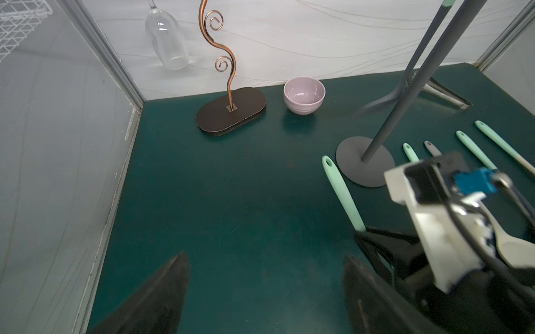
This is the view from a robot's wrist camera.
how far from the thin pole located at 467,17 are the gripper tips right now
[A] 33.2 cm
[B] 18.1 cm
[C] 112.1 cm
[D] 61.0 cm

A

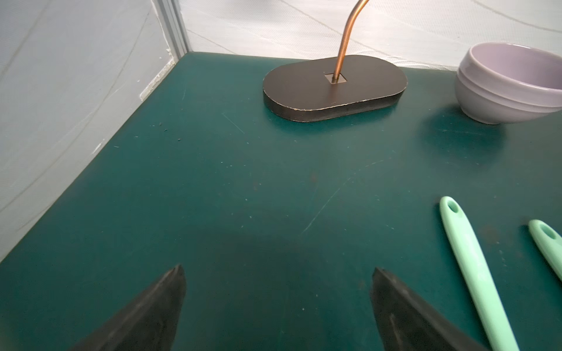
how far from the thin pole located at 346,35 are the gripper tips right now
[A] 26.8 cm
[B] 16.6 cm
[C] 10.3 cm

A

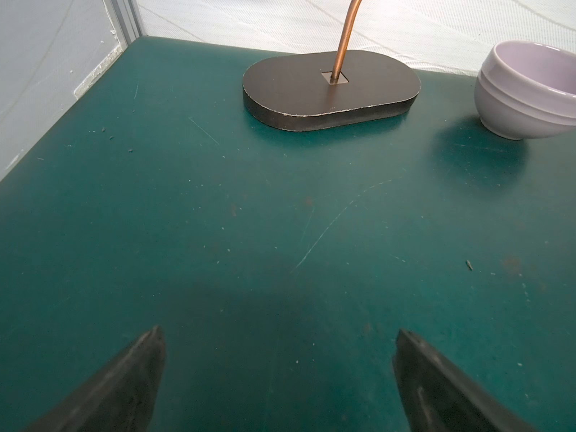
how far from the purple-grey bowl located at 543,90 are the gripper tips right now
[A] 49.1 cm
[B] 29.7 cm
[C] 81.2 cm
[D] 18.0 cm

B

